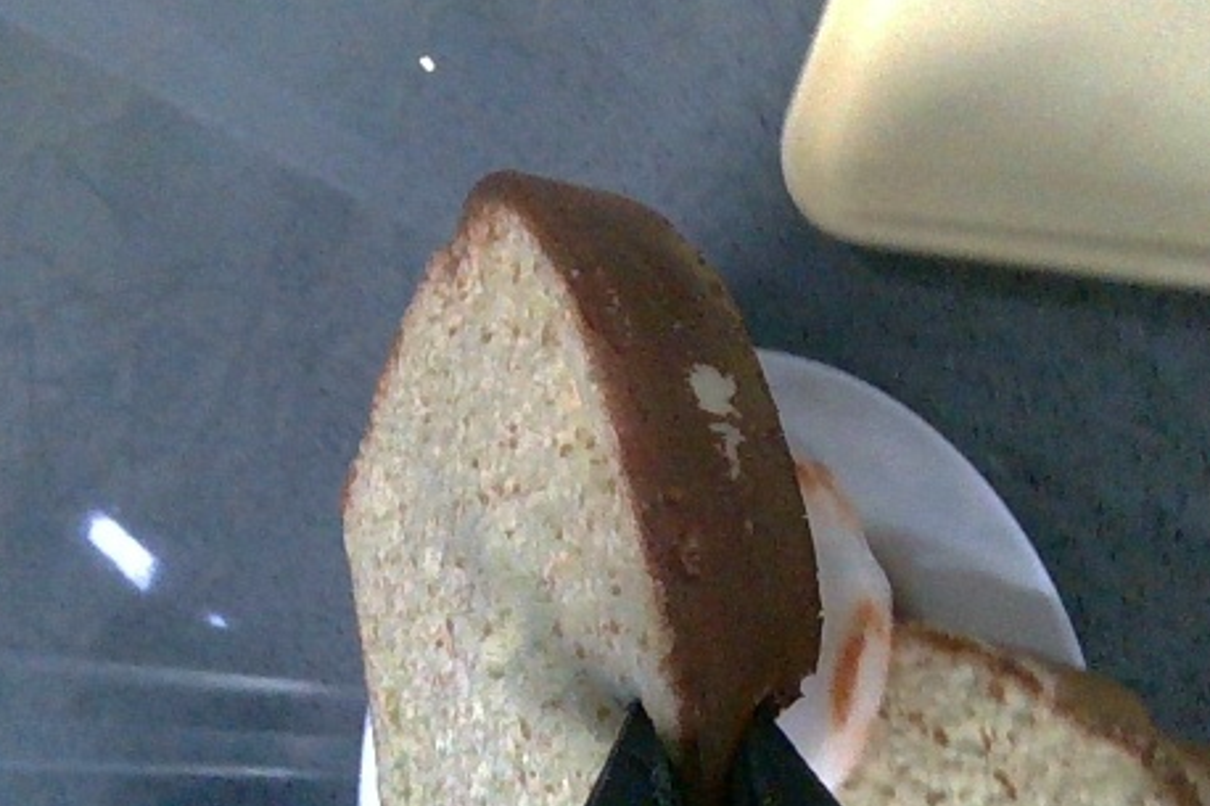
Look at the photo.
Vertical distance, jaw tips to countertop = 4.9 inches
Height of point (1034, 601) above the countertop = 0.6 inches
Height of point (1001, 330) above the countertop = 0.0 inches
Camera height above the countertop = 8.1 inches
